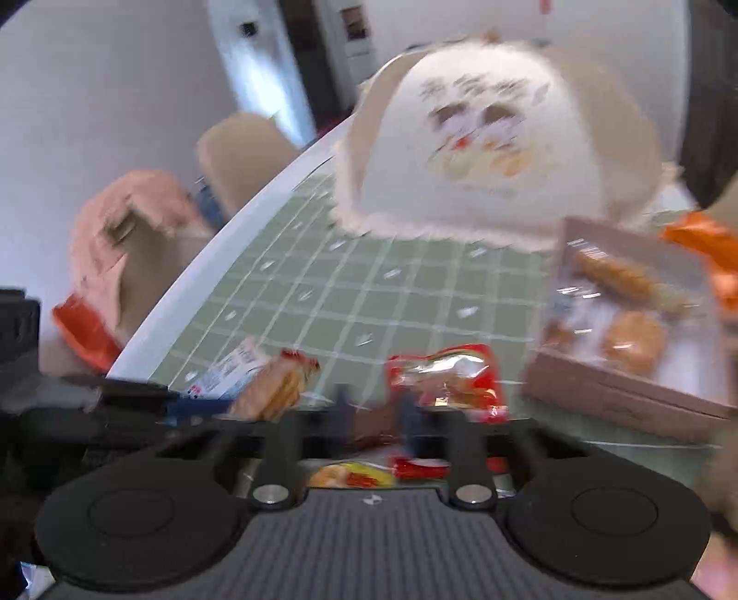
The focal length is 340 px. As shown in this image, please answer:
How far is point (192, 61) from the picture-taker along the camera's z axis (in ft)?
5.407

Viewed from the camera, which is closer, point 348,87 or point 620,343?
point 620,343

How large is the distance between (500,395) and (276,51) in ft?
10.795

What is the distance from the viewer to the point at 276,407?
0.667ft

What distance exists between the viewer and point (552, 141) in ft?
1.193

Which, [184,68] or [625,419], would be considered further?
[184,68]

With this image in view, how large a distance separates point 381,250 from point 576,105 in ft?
1.128

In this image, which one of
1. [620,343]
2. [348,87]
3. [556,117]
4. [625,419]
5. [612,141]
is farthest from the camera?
[348,87]

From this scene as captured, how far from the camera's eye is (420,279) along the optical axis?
16.00 inches

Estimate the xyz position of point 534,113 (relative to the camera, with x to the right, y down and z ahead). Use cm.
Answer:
(21.5, -26.3, 36.5)

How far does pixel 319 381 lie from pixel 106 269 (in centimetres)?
94.5

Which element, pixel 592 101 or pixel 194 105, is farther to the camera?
pixel 194 105

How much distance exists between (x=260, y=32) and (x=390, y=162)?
2886mm

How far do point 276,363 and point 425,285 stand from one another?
0.226 metres

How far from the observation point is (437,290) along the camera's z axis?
38.9 cm

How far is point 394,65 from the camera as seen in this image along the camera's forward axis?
0.593 m

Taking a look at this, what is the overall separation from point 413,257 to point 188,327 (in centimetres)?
32.7

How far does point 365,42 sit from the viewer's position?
306.4 centimetres

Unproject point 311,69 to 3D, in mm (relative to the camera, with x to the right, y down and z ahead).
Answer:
(-623, -2476, 2854)

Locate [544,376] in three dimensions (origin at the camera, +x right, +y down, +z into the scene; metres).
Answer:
(0.140, 0.053, 0.252)

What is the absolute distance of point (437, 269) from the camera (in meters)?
0.412

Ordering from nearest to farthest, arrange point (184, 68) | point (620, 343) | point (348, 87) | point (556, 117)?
1. point (620, 343)
2. point (556, 117)
3. point (184, 68)
4. point (348, 87)

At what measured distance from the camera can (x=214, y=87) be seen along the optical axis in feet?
6.248
